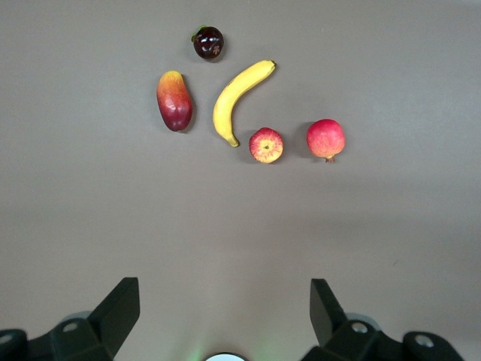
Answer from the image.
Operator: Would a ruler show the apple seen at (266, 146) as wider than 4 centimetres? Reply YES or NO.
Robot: YES.
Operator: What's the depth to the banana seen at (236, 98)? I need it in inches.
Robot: 23.5
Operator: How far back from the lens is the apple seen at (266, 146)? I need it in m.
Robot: 0.580
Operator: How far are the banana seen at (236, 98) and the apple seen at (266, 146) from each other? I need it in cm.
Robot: 11.8
